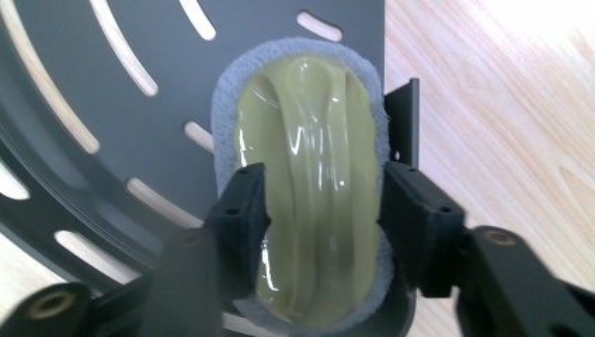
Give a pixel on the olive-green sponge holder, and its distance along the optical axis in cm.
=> 316,141, 10 centimetres
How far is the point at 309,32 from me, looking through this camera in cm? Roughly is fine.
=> 16
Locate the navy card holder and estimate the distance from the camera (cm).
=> No navy card holder visible.
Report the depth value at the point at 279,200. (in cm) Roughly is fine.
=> 11
